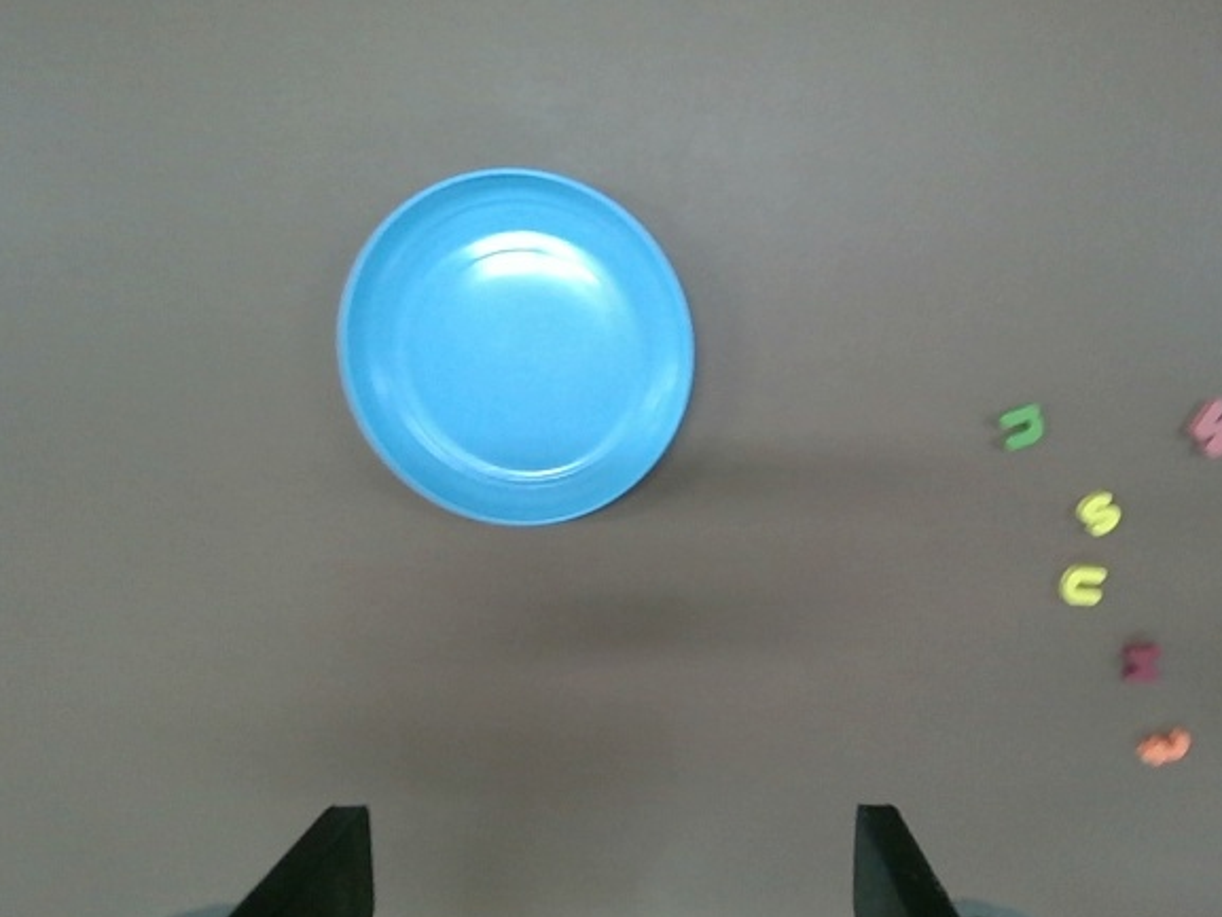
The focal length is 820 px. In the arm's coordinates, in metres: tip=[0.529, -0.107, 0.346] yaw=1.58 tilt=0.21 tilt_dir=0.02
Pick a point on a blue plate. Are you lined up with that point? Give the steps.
Blue plate: pixel (517, 339)
Spot straight below the gripper: (646, 459)
Error right in the picture ≈ -0.073 m
Error up in the picture ≈ 0.068 m
Picture right, in the arm's axes = (cos(yaw), sin(yaw)) = (cos(1.58), sin(1.58)) = (-0.009, 1.000)
Picture up, in the arm's axes = (-sin(yaw), cos(yaw)) = (-1.000, -0.009)
Move = error right * picture right + error up * picture up = -0.073 * (-0.009, 1.000) + 0.068 * (-1.000, -0.009) = (-0.067, -0.074) m
Goal = tip + move = (0.529, -0.107) + (-0.067, -0.074) = (0.462, -0.181) m
Distance to move = sqrt((-0.067)^2 + (-0.074)^2) = 0.100 m
Lined up (within 0.02 m)? 0.100 >= 0.02, so no
